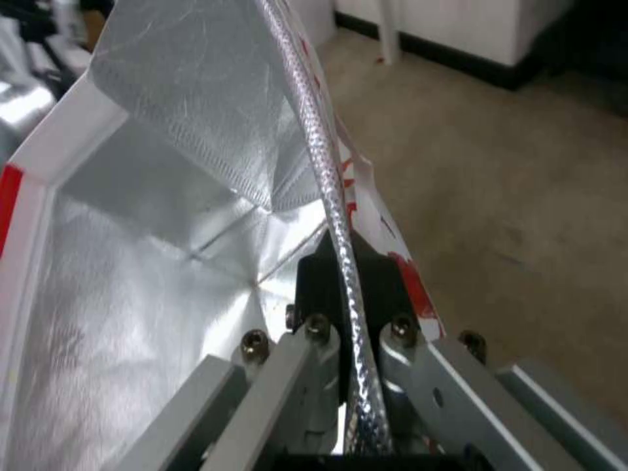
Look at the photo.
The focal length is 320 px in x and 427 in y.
> Distance of the bag at (163, 261) from the lens? Report lengths in m.
0.277
> Distance of the surface at (510, 254) from the lens? Report lengths in m.
0.615
> Distance of the surface at (529, 122) from the lens? Report lengths in m.
0.783
